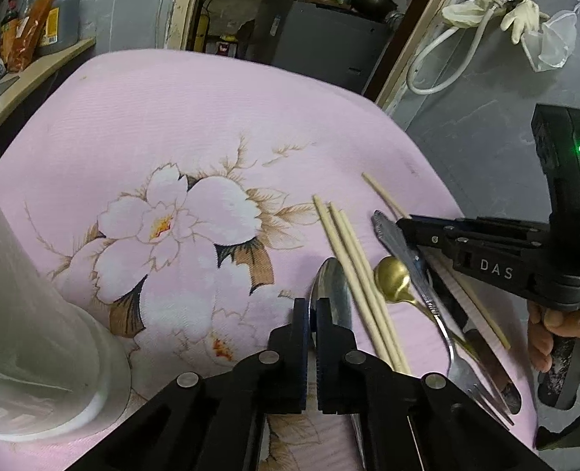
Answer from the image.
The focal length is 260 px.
Nearer to camera: the spot at <426, 280>, or the spot at <394, 88>? Answer: the spot at <426, 280>
Give me the range from the camera to the spot at <346, 33>. No need to be exact. Answer: about 84 centimeters
Is distance camera to the spot at <520, 245> smaller than 4.3 centimeters? Reply YES or NO. Answer: NO
